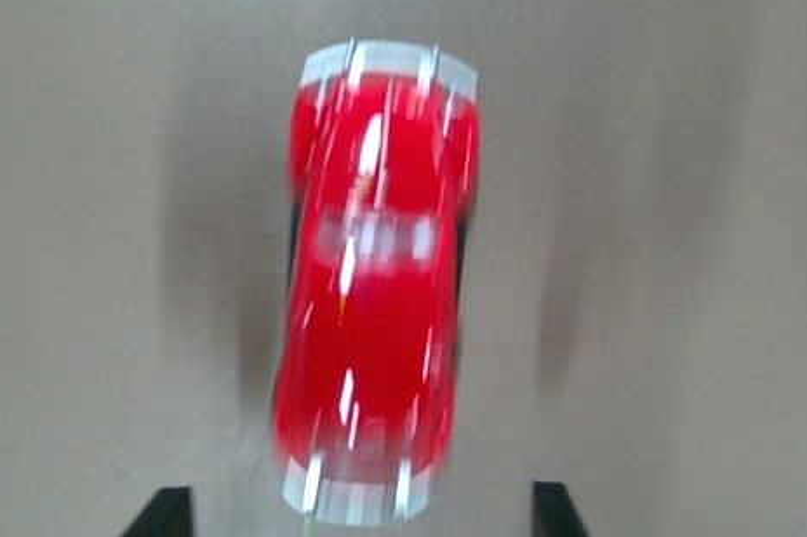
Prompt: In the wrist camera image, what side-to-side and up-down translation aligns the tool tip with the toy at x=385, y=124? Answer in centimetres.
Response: Right by 0.6 cm, then up by 8.9 cm

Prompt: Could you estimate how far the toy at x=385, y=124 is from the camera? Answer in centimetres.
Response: 12.2 cm

